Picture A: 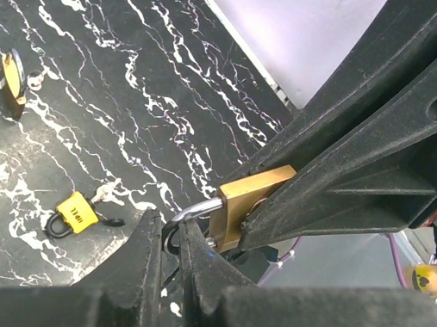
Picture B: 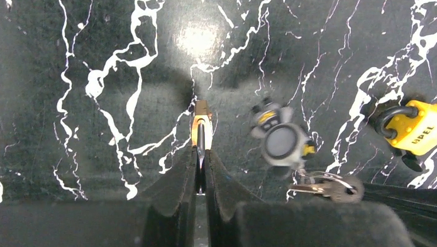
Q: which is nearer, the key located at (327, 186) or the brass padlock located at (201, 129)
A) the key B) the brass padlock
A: A)
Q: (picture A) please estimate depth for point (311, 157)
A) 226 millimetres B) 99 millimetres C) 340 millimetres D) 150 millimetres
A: D)
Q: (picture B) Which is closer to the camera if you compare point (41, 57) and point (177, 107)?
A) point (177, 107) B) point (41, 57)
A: B)
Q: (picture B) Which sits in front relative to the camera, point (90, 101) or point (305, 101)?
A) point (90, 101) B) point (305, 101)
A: A)
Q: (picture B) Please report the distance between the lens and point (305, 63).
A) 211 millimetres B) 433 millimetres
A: A)
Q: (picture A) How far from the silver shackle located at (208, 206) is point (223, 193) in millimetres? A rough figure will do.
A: 8 millimetres.
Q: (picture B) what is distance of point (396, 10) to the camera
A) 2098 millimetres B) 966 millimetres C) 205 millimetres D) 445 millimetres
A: C)
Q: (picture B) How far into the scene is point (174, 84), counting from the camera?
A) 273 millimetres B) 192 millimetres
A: B)
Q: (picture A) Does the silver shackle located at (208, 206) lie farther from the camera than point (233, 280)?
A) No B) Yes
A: B)
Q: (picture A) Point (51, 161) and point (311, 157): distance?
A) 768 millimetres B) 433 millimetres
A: B)
